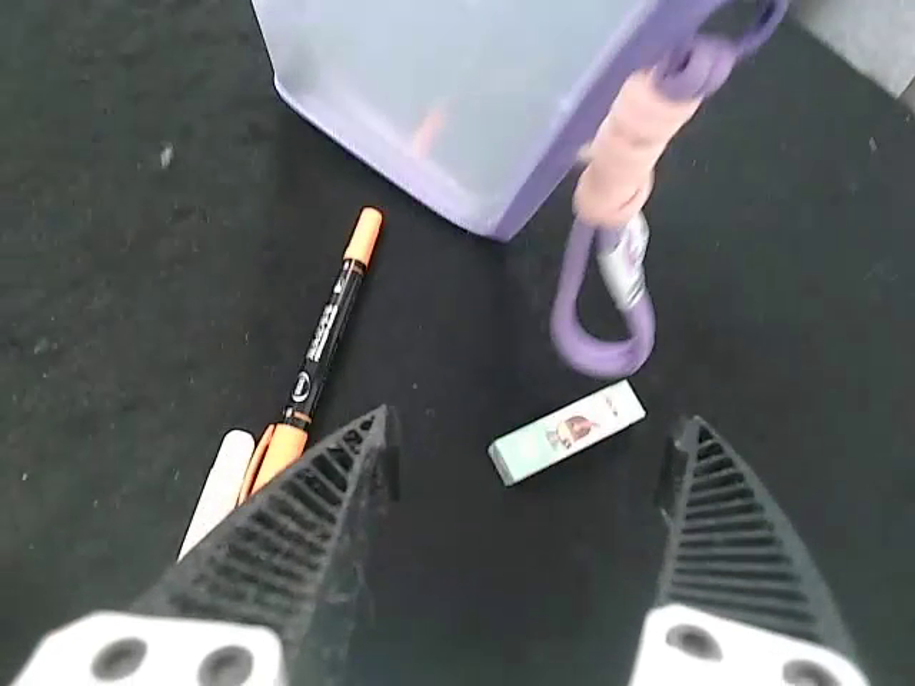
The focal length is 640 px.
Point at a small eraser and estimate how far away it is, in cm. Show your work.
Pixel: (561, 435)
Opposite edges: (495, 466), (636, 396)
Apparent size = √((636 - 495)² + (466 - 396)²) = 157 px
Real size ≈ 6.4 cm
Distance = focal length × real size / apparent size = 640 × 6.4 / 157 = 26.1 cm
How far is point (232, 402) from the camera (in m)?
0.24
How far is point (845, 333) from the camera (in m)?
0.29
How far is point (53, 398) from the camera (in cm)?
22.9
